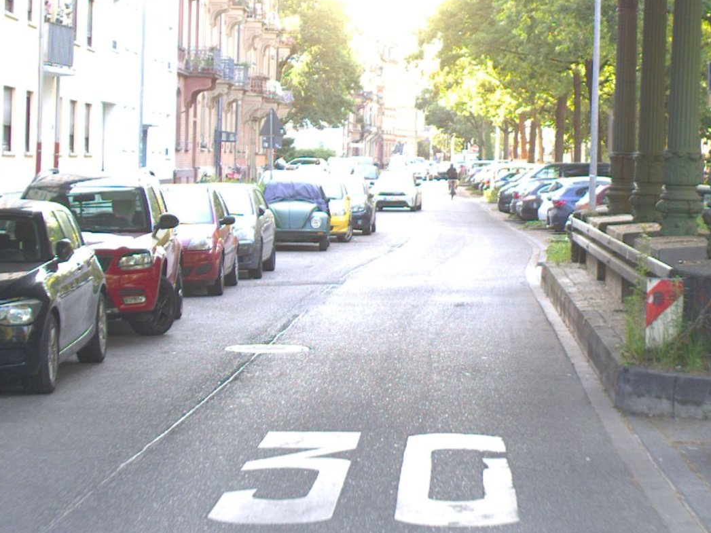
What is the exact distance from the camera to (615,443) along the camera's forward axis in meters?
14.7

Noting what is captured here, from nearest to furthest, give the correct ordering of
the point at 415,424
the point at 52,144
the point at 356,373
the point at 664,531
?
the point at 664,531
the point at 415,424
the point at 356,373
the point at 52,144

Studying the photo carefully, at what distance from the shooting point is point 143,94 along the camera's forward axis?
6702 centimetres

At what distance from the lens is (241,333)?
2394 centimetres

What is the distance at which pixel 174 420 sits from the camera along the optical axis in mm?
16003

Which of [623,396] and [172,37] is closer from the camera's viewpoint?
[623,396]

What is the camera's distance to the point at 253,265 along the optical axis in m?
33.0

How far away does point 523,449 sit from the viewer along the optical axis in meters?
14.4

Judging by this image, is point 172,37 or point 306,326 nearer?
point 306,326

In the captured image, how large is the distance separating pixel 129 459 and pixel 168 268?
30.5 feet

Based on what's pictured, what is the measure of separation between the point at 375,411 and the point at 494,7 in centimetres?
6280

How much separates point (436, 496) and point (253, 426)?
11.6 feet

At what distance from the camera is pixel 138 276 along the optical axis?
74.3 feet

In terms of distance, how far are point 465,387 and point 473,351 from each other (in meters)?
3.41

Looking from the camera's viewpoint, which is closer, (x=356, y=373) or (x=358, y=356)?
(x=356, y=373)

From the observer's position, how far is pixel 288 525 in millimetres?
11129

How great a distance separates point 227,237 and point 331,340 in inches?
304

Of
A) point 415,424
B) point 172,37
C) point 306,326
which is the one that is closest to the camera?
point 415,424

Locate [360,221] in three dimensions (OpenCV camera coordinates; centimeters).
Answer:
(12, -101, 5237)

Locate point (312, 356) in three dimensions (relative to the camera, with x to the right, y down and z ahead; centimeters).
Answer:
(-39, 81, 2127)

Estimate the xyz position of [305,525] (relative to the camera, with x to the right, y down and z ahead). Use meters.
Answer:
(-0.24, 1.23, 11.16)

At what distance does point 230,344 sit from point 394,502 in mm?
10520

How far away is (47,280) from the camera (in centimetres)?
1753
